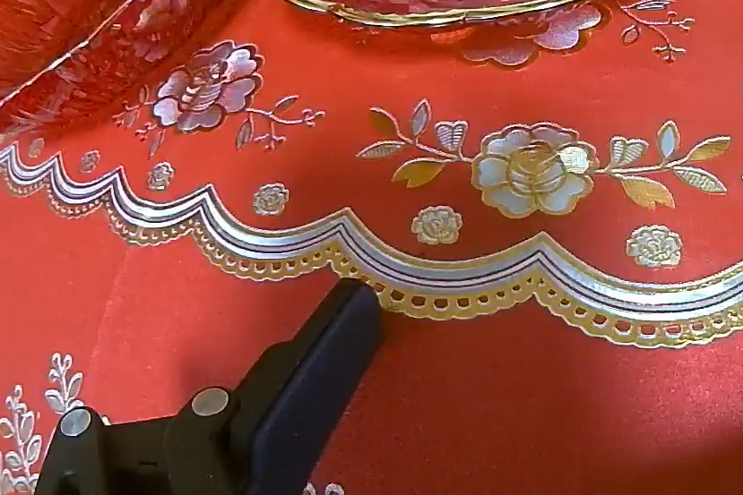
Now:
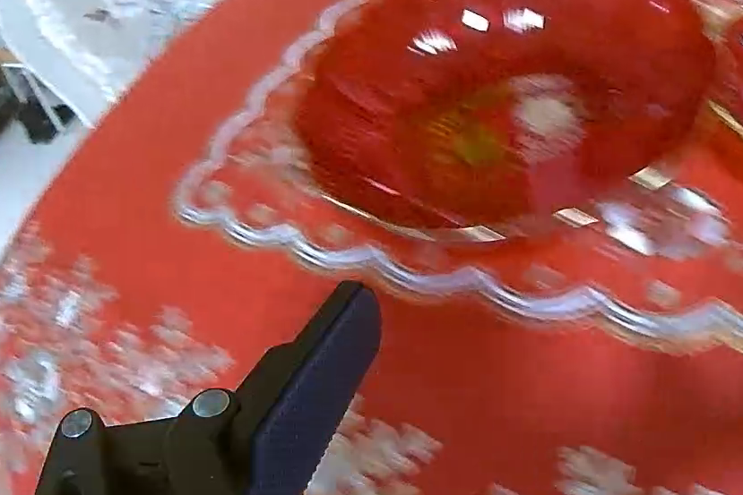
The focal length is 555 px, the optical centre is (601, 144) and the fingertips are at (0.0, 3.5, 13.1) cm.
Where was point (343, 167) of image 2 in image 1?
out of view
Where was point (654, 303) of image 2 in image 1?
[151, 187]
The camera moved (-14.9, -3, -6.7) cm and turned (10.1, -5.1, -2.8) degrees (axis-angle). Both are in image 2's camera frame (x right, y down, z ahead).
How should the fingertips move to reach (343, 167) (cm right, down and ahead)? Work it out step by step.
Match in image 1: out of view, so can't triangulate
Depth by eye ≈ 21.9 cm
Right of the camera ≈ -11.0 cm
Down from the camera ≈ 1.0 cm
Offset = (right, down, depth) − fingertips = (-11.0, 1.0, 21.9) − (0.0, 3.5, 13.1) = (-11.0, -2.5, 8.8) cm
Would the fingertips close on that exact spot? no
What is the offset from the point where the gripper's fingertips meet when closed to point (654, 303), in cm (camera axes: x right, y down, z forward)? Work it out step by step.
Match in image 1: (151, 187)
Lens distortion: too large to triangulate
Depth by eye ≈ 20.6 cm
Right of the camera ≈ 2.0 cm
Down from the camera ≈ 6.1 cm
Offset = (right, down, depth) − fingertips = (2.0, 6.1, 20.6) − (0.0, 3.5, 13.1) = (2.0, 2.6, 7.5) cm
Would the fingertips close on that exact spot? no
